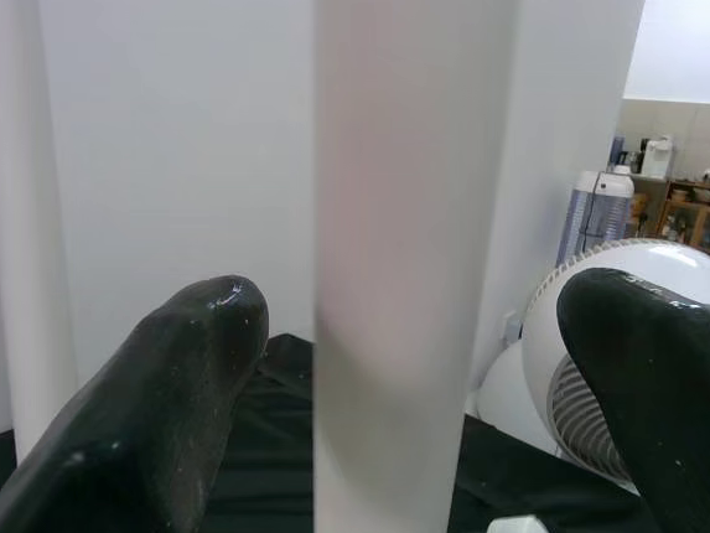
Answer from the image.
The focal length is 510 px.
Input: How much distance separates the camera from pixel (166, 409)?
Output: 6.2 cm
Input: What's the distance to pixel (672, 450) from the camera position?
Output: 6.8 cm
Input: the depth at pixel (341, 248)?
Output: 8.3 cm
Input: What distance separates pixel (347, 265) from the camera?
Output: 8.3 cm
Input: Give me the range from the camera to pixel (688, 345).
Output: 6.7 cm
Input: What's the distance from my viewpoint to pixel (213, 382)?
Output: 7.7 cm
